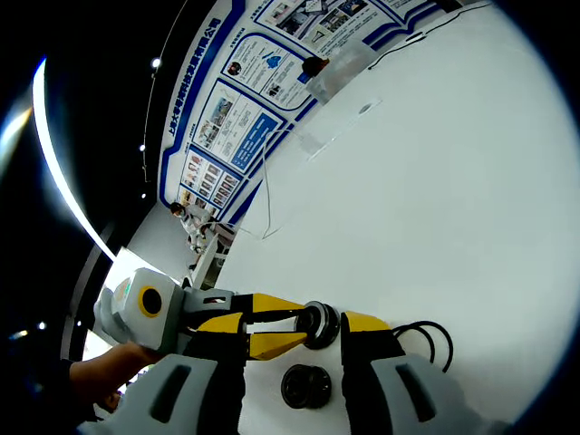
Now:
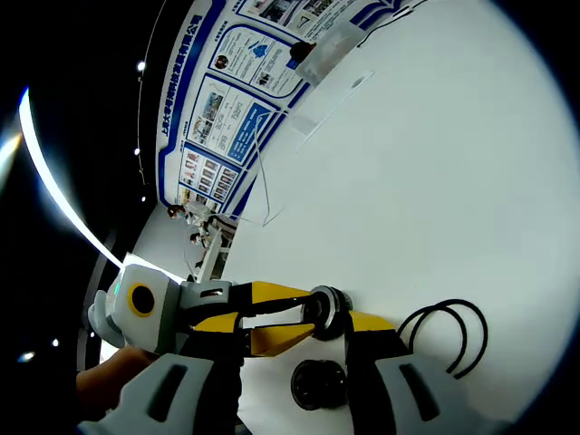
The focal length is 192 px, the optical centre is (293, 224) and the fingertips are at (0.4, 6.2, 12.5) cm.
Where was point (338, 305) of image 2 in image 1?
[328, 319]
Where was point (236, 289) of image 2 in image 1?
[238, 299]
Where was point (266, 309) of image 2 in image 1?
[265, 318]
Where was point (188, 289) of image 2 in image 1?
[192, 295]
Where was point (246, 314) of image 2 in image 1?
[247, 321]
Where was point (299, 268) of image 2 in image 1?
[294, 281]
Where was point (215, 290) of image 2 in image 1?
[218, 298]
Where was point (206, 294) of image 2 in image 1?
[209, 301]
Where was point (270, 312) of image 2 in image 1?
[267, 321]
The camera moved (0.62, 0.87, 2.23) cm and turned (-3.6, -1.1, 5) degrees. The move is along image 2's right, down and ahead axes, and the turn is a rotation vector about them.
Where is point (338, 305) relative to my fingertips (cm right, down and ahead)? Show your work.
Same point in image 1: (328, 319)
Lens distortion: small
Without the rotation = (328, 319) rotated by (3.6, 1.1, -5) degrees = (338, 301)
Disparity in y = 301 - 305 = -4 px, too small to triangulate
Estimated depth ≈ 12.2 cm
Right of the camera ≈ 3.1 cm
Down from the camera ≈ 5.6 cm
From the fingertips = (right, down, depth) - fingertips = (3.1, 5.6, 12.2) - (0.4, 6.2, 12.5) = (2.7, -0.6, -0.3) cm
Is that point where the fingertips would close? maybe
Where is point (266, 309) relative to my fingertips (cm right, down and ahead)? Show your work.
Same point in image 1: (265, 318)
Lens distortion: small
Without the rotation = (265, 318) rotated by (3.6, 1.1, -5) degrees = (277, 305)
Disparity in x = 277 - 266 = 11 px
Pixels from centre = 277 - 293 = -16 px
Depth = (focal length × move right - pixels from centre × move ahead) / disparity = (192 × 0.62 - (-16) × 2.23) / 11 = (119.04 - (-35.68)) / 11 = 154.72 / 11 = 14.1 cm
Right of the camera ≈ -2.1 cm
Down from the camera ≈ 6.7 cm
From the fingertips = (right, down, depth) - fingertips = (-2.1, 6.7, 14.1) - (0.4, 6.2, 12.5) = (-2.5, 0.5, 1.6) cm
Is that point where the fingertips would close? no
